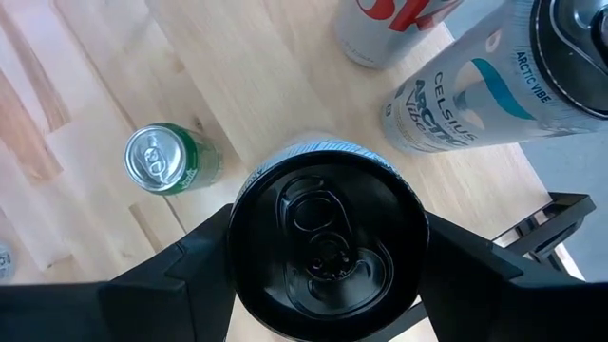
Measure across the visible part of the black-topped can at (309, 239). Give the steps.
True span ~ 5.6 cm
Edge pixels: (228, 239), (427, 239)
Span in pixels = 427 - 228 = 199 px
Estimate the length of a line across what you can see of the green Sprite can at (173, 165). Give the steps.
True span ~ 6.2 cm
Edge pixels: (163, 123), (181, 192)
Span in pixels = sqrt((181 - 163)**2 + (192 - 123)**2) = 71 px
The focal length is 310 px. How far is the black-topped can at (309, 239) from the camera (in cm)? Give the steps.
Depth = focal length * true span / span in pixels = 310 * 5.6 / 199 = 8.7 cm
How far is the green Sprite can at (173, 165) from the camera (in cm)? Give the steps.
Depth = focal length * true span / span in pixels = 310 * 6.2 / 71 = 27.1 cm
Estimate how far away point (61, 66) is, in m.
0.38
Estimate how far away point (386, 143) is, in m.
0.24
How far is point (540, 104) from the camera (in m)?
0.10
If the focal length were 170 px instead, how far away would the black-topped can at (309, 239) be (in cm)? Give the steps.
Depth = focal length * true span / span in pixels = 170 * 5.6 / 199 = 4.8 cm
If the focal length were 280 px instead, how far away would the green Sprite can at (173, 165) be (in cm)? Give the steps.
Depth = focal length * true span / span in pixels = 280 * 6.2 / 71 = 24.5 cm
